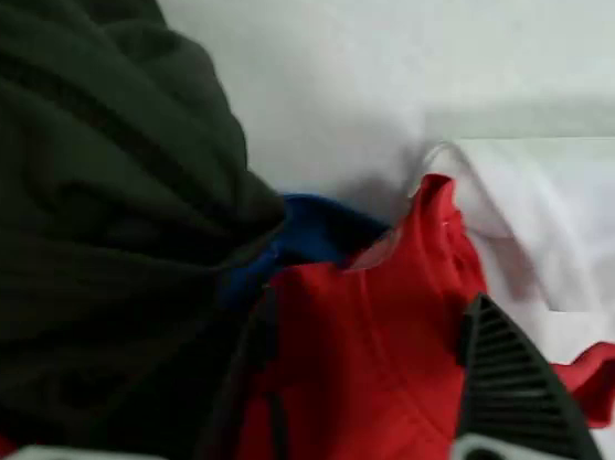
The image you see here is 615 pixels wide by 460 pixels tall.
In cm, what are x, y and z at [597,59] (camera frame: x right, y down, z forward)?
(9.2, -5.4, 15.9)

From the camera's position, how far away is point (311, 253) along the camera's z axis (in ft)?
0.558

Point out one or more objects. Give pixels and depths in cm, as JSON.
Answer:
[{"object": "blue garment", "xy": [319, 226], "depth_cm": 17.3}]

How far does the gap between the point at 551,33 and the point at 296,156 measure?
8.9 cm

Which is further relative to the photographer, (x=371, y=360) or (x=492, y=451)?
(x=371, y=360)

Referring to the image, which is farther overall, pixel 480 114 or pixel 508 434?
pixel 480 114

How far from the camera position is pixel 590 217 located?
163 millimetres

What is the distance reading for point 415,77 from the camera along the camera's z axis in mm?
163

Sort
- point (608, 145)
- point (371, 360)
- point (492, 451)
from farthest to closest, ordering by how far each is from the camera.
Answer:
point (608, 145) → point (371, 360) → point (492, 451)

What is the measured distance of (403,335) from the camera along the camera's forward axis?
0.438 feet

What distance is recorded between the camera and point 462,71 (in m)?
0.162

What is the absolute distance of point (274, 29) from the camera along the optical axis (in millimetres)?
161

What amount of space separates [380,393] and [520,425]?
0.049 metres

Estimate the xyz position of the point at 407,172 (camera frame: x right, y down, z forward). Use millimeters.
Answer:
(34, -20, 171)

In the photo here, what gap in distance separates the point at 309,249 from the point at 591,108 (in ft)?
0.335

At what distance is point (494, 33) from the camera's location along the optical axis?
0.521ft

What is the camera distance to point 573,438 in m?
0.079

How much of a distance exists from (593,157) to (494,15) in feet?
0.181
